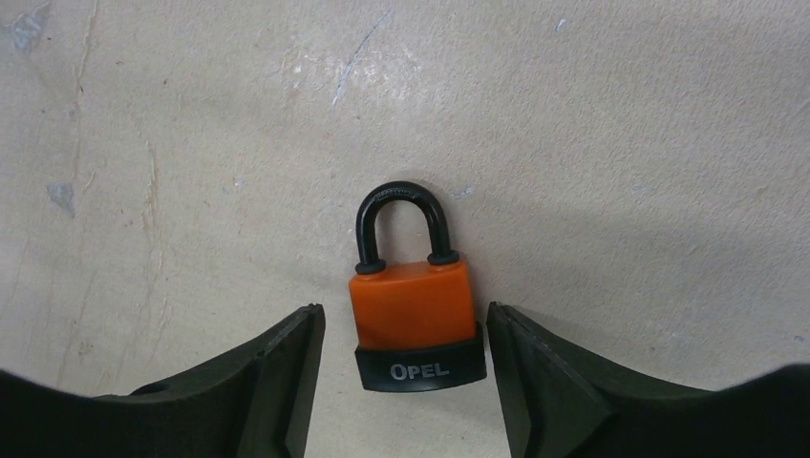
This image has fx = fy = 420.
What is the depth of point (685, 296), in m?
0.14
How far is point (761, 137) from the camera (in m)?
0.12
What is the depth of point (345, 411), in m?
0.19
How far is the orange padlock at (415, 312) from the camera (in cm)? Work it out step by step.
Real size ≈ 7.2 cm
Edge pixels: (402, 181), (423, 390)
Size in pixels = √((423 - 402)² + (390 - 181)²) = 210 px
Depth = focal length × real size / size in pixels = 420 × 7.2 / 210 = 14.4 cm
